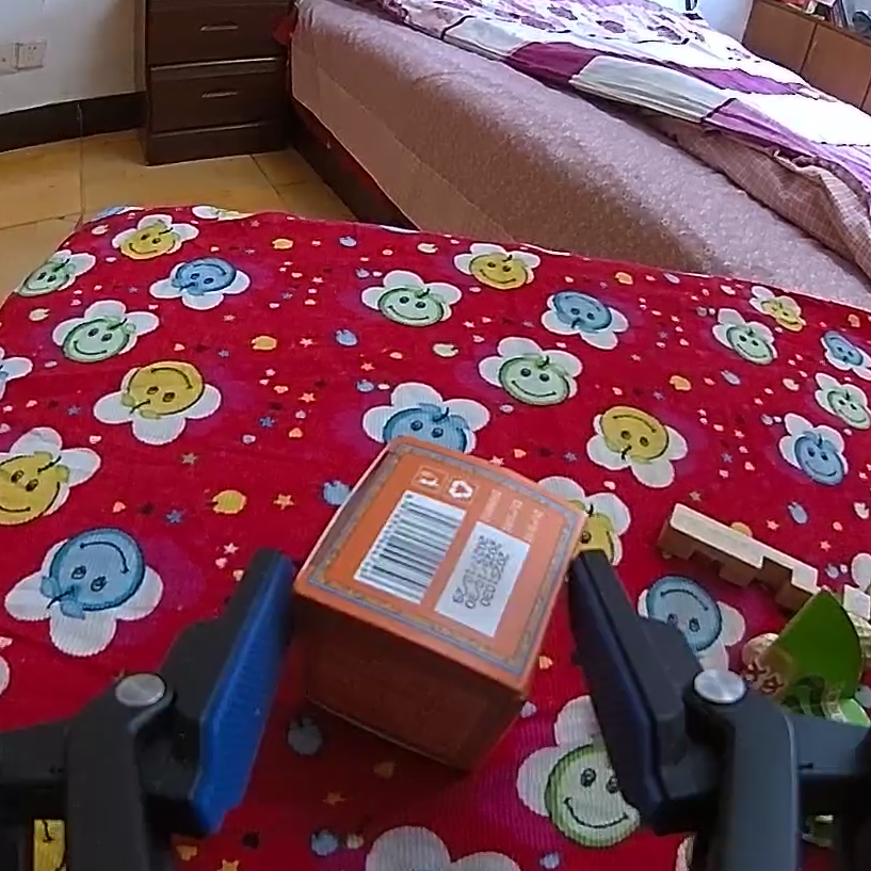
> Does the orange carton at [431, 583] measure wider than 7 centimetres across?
No
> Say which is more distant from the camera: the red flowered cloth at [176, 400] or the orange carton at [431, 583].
I think the red flowered cloth.
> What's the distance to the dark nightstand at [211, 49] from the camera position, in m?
About 1.490 metres.
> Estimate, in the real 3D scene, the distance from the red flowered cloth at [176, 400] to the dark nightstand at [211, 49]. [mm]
1663 millimetres or so.
